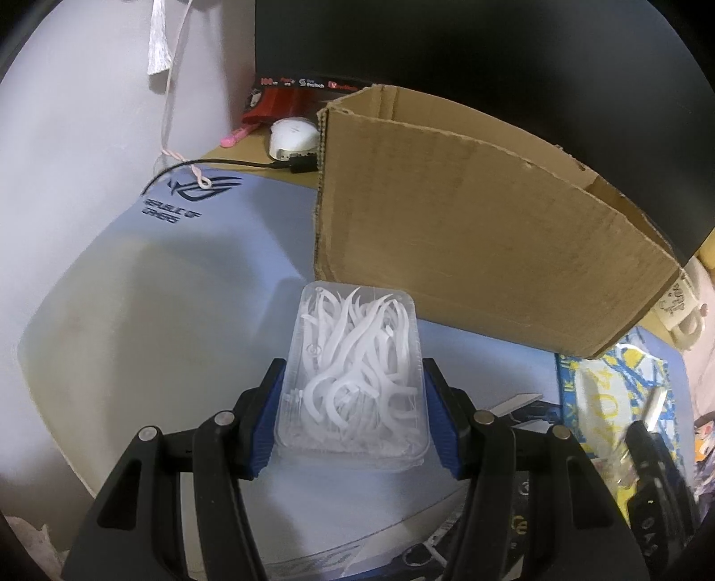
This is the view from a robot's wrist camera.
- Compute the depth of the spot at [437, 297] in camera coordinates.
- 139 millimeters
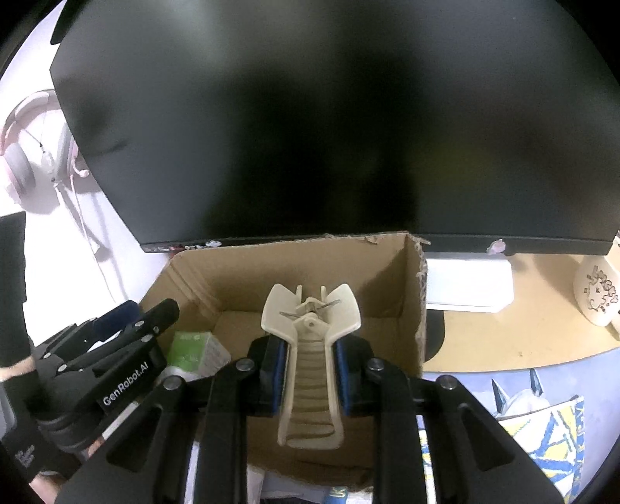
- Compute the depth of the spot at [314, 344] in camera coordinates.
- 103 millimeters
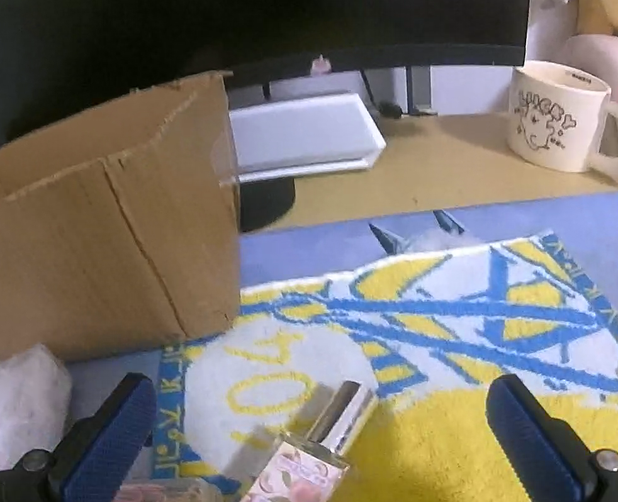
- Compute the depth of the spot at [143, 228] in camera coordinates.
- 141 millimeters
